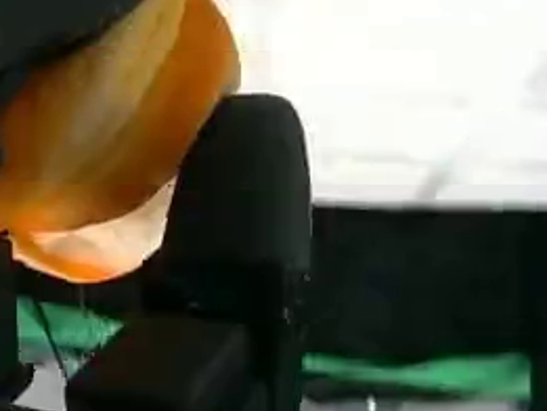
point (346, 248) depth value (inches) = 32.3
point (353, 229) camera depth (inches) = 32.5
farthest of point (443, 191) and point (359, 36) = point (443, 191)
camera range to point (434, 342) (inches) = 31.2
